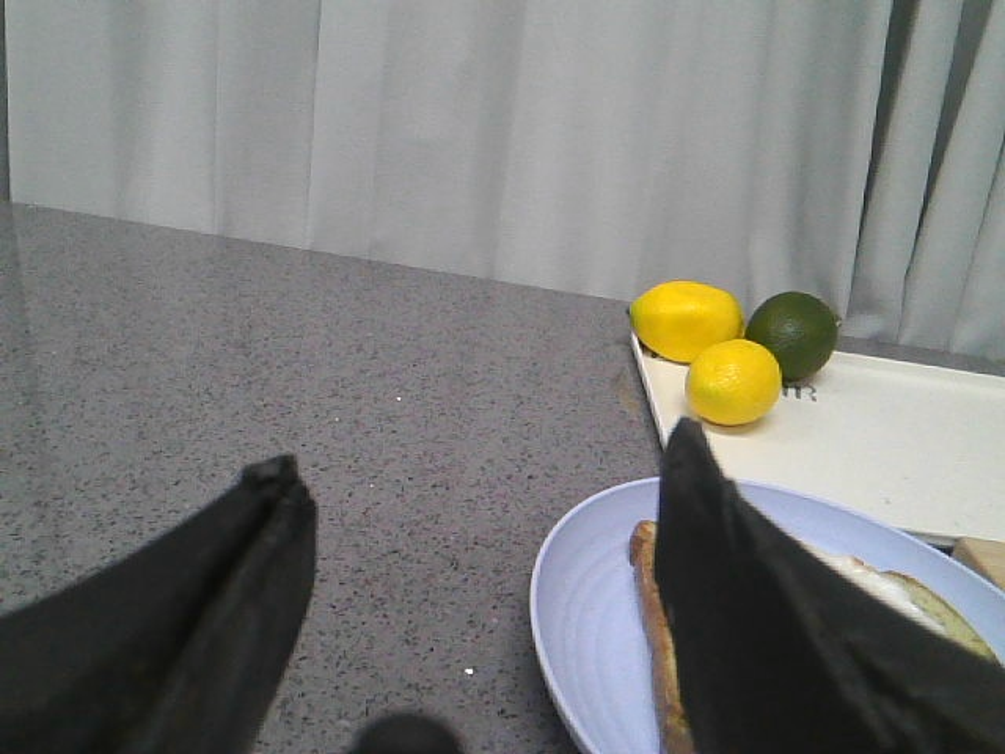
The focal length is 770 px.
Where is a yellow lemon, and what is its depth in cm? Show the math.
Pixel: (682, 318)
Edge pixels: (641, 340), (730, 294)
Apparent size = √((730 − 641)² + (340 − 294)²) = 100 px
True size ≈ 7.8 cm
Depth = focal length × true size / apparent size = 770 × 7.8 / 100 = 60.1 cm
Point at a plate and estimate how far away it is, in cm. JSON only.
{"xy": [591, 644], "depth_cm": 31.8}
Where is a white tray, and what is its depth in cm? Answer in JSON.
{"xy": [899, 440], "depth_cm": 54.2}
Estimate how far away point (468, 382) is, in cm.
53.8
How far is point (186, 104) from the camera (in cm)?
70.6
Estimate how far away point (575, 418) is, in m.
0.509
